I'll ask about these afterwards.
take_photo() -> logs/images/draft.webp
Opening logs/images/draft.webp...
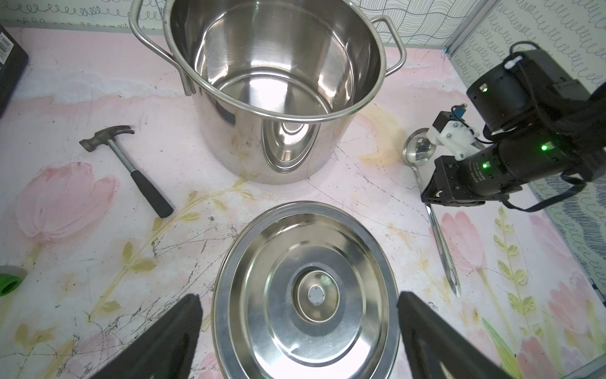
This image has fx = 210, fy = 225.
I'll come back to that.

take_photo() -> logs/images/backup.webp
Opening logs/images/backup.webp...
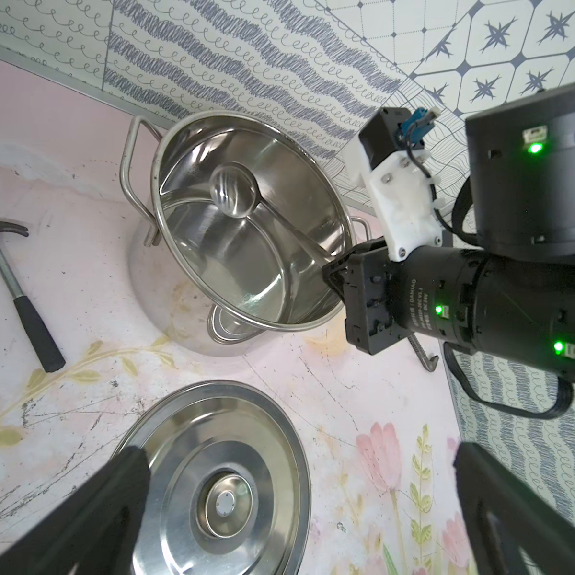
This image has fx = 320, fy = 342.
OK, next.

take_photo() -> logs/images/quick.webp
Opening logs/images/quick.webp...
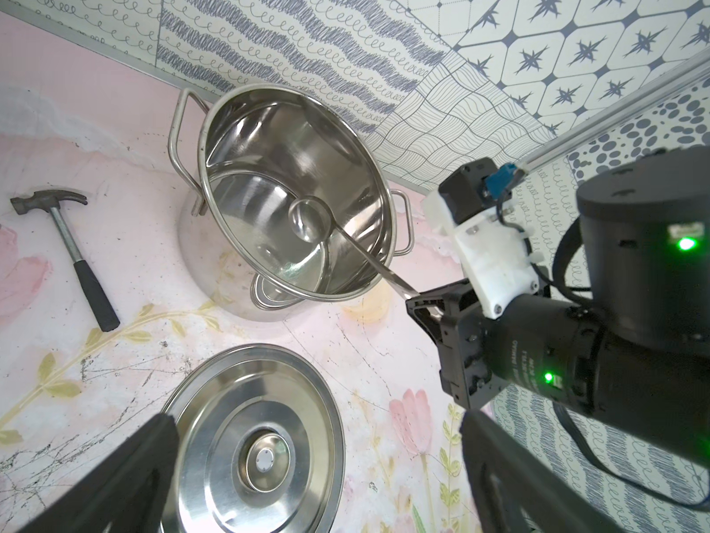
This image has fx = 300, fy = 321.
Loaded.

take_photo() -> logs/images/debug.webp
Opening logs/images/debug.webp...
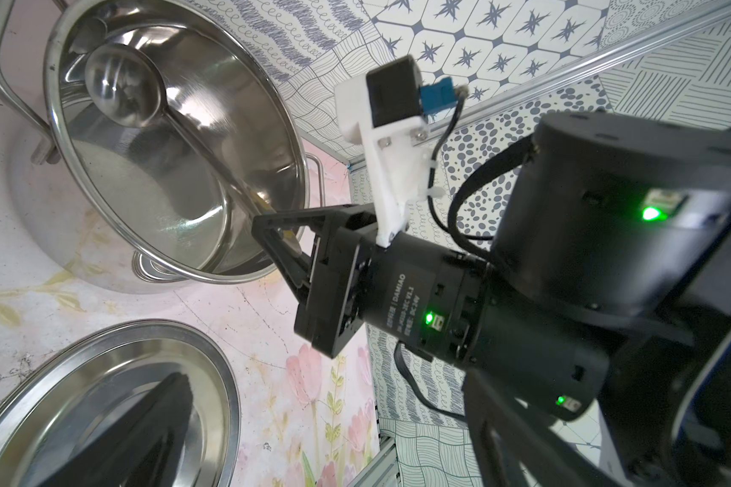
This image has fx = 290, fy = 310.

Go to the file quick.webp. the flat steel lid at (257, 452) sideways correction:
left 0.07 meters
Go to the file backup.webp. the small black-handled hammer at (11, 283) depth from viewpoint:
0.34 meters
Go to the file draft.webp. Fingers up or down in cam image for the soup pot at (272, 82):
up
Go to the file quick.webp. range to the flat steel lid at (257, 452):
0.37 meters
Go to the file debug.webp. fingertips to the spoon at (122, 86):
left 0.20 meters, up 0.07 meters and forward 0.25 meters
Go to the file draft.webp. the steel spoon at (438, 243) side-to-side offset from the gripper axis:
right 0.25 meters
